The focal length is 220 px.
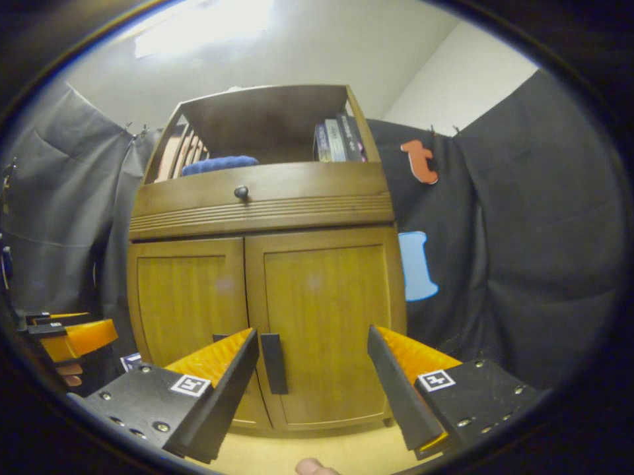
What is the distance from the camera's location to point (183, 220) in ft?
1.121

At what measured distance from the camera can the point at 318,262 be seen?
34.9 centimetres

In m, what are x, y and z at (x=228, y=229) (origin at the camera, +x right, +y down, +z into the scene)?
(-0.153, -0.017, 0.346)

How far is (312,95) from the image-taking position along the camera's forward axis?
596 mm

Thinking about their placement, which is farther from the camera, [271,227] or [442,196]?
[442,196]

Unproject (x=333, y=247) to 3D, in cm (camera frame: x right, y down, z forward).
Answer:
(2.7, 1.8, 35.6)

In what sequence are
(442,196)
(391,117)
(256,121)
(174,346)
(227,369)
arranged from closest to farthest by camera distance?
(227,369) → (174,346) → (256,121) → (442,196) → (391,117)

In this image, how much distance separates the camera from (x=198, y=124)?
0.617 metres

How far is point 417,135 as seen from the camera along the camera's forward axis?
1.016 meters

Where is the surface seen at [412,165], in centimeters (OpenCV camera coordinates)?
(47.0, -40.0, 91.5)

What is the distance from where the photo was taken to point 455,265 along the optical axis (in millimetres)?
781

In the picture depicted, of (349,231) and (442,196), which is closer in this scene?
(349,231)

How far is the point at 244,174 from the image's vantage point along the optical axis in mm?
381

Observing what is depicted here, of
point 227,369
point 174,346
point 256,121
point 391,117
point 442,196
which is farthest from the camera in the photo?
point 391,117

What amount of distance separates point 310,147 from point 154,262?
0.764m

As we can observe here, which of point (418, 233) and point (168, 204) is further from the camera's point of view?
point (418, 233)

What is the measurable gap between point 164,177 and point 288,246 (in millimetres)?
516

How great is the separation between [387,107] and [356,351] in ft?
9.325

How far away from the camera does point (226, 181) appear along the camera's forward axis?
1.222 feet

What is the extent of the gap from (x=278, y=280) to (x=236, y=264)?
3.10 inches

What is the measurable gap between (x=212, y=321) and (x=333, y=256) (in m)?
0.250

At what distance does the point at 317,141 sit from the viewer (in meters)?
0.587

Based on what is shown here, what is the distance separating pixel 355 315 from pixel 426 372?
0.857ft
